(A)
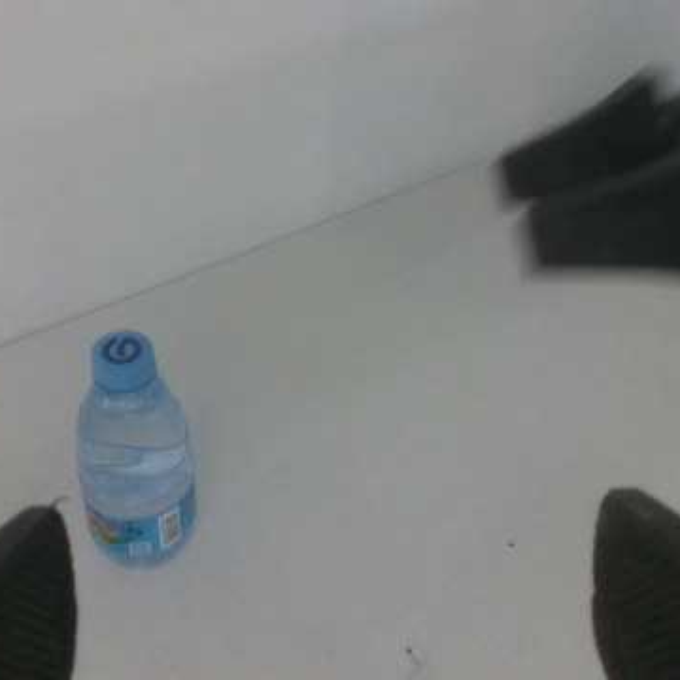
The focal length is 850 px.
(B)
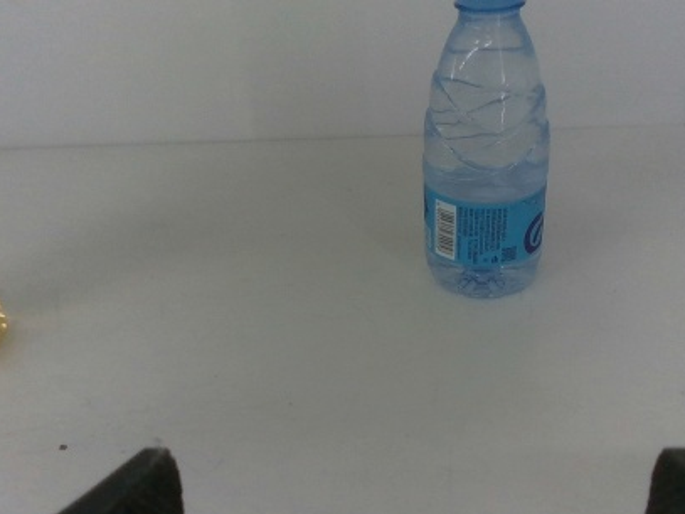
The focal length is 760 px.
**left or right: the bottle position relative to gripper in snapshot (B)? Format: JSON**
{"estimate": "right"}

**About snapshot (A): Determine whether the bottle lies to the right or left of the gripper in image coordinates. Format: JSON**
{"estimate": "left"}

